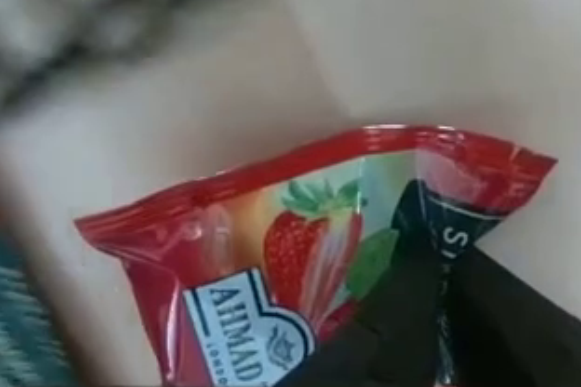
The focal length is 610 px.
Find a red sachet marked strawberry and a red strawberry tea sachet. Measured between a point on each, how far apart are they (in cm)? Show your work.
Red sachet marked strawberry: at (311, 237), depth ≈ 9.4 cm
Red strawberry tea sachet: at (254, 248), depth ≈ 9.4 cm
Difference across the image ≈ 0.9 cm
Depth difference = 9.4 − 9.4 = 0.0 cm
Straight-line distance = √(difference across the image² + depth difference²) = √(0.9² + 0.0²) = 0.9 cm
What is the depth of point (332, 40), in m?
0.086
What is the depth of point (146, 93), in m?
0.088
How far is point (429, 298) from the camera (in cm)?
8.2
